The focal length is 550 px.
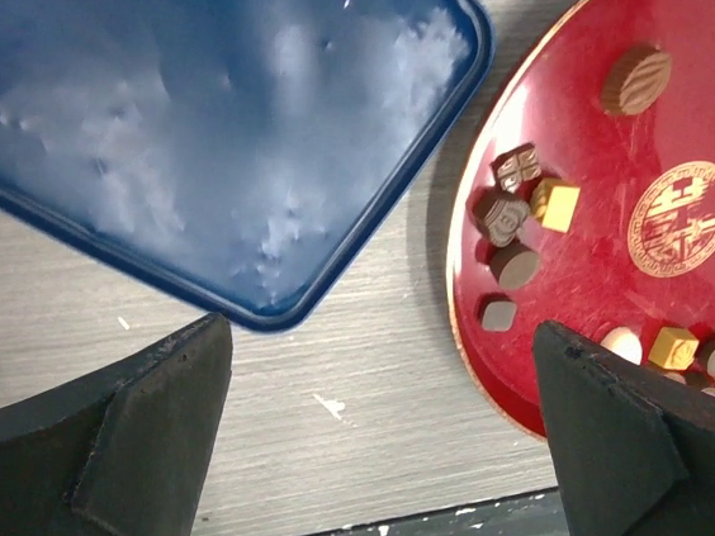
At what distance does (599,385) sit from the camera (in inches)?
3.92

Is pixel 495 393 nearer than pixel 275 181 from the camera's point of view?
No

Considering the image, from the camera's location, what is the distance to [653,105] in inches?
10.77

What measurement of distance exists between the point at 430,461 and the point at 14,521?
12.37 inches

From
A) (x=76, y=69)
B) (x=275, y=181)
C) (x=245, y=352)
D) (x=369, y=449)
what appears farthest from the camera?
(x=369, y=449)

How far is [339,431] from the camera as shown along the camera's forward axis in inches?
12.93

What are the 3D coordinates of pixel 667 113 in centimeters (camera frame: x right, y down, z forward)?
(16.3, -8.1, 27.7)

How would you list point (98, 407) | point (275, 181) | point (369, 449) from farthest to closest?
point (369, 449)
point (275, 181)
point (98, 407)

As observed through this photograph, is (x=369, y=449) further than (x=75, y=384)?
Yes

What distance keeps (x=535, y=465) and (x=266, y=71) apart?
306 mm

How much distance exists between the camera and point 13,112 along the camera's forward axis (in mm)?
227

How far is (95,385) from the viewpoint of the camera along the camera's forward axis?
9.7cm

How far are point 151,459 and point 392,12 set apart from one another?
20.4 cm

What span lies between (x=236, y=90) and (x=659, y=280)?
26.3cm

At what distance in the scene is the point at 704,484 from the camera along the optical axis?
6.6 centimetres

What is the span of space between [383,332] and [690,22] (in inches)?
8.75

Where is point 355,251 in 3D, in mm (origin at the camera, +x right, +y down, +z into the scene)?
(-1, -8, 272)

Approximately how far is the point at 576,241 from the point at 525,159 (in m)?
0.063

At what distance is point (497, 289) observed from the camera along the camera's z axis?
0.302 meters

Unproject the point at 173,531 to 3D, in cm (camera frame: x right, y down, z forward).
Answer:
(-3.7, 5.3, 11.2)

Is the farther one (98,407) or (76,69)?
(76,69)

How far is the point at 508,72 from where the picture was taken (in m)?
0.234

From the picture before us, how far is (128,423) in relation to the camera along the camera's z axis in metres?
0.093
